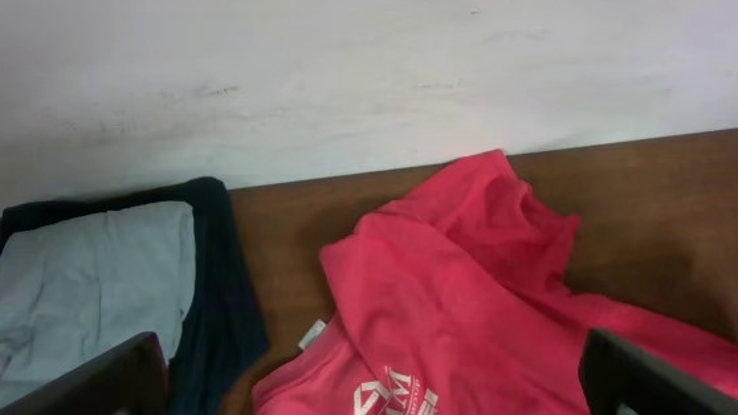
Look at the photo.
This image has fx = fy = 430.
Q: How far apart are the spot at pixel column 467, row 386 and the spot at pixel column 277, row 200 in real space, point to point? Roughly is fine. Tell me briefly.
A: 29 centimetres
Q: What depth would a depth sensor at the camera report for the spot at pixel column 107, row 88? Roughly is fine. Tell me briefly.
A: 35 centimetres from the camera.
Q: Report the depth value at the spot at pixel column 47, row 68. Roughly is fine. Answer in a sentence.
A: The camera is 32 centimetres from the spot at pixel column 47, row 68.
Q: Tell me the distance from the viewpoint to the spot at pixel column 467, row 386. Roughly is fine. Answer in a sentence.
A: Its depth is about 42 centimetres.
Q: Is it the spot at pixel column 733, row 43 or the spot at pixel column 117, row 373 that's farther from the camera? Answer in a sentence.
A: The spot at pixel column 733, row 43 is further.
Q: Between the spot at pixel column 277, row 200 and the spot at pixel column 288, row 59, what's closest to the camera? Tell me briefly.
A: The spot at pixel column 288, row 59, it seems.
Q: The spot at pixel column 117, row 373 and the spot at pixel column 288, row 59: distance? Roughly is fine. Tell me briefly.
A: Just about 31 centimetres.
